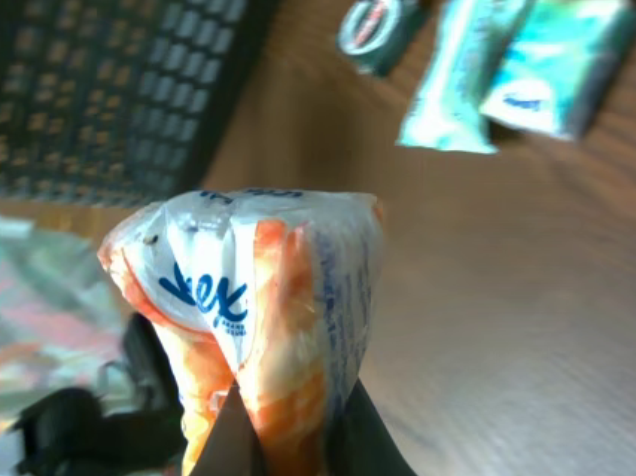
The 3D distance between the point at (18, 329) and the point at (46, 211) comes to 11 inches.
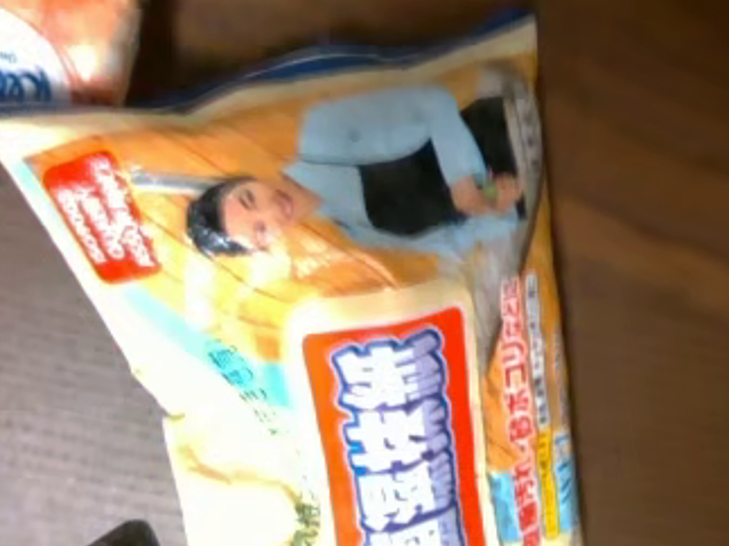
The 3D distance between the point at (41, 301) and the point at (188, 357) comes to 2 inches.
